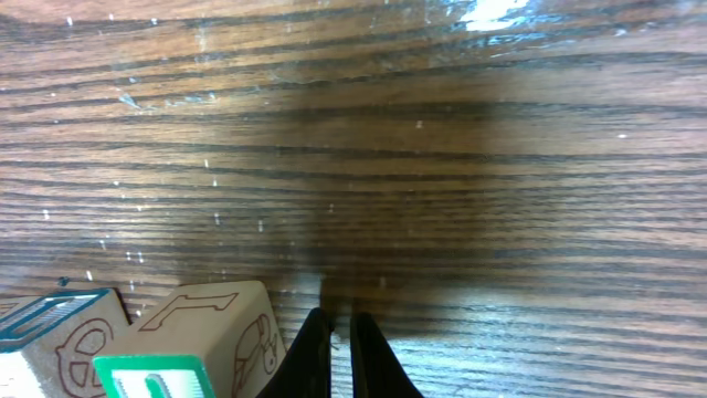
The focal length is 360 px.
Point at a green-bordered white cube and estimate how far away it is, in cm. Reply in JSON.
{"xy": [200, 349], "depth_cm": 7.5}
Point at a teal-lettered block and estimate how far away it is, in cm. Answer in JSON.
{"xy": [60, 325], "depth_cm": 9.6}
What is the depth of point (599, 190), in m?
0.077
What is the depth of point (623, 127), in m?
0.073
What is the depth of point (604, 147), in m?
0.075
